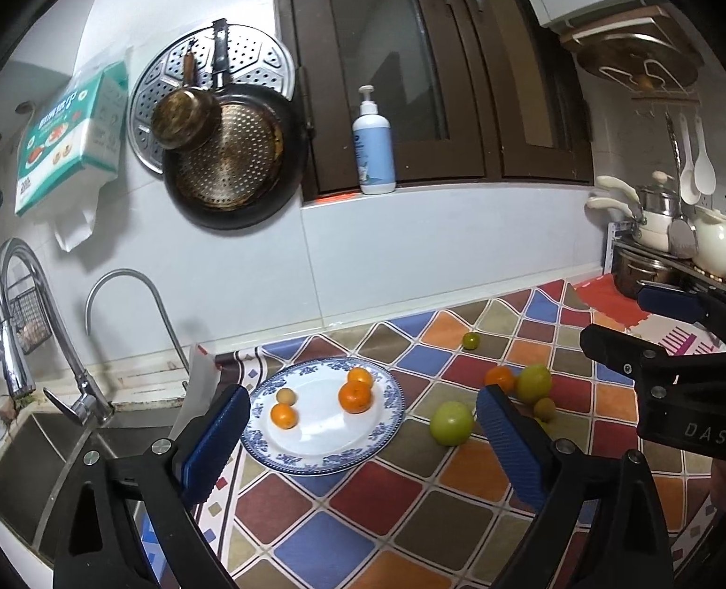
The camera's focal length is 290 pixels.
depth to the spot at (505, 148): 50.2 centimetres
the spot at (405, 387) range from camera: 37.8 centimetres
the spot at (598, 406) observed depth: 25.5 centimetres
